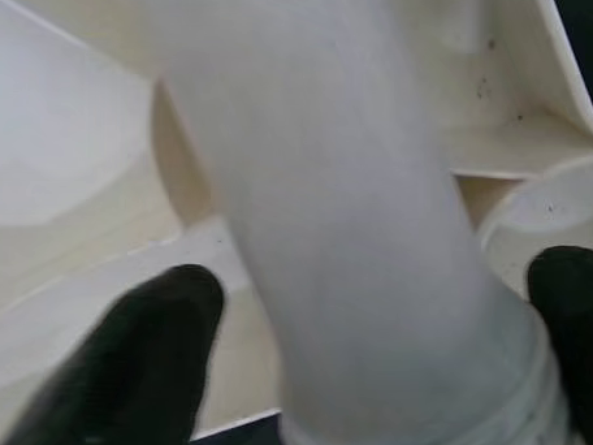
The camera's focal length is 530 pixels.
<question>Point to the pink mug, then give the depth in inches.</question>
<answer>Not in view</answer>
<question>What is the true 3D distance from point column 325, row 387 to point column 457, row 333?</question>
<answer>Roughly 0.8 inches</answer>
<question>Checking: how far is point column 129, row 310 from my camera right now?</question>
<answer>Roughly 3.1 inches</answer>
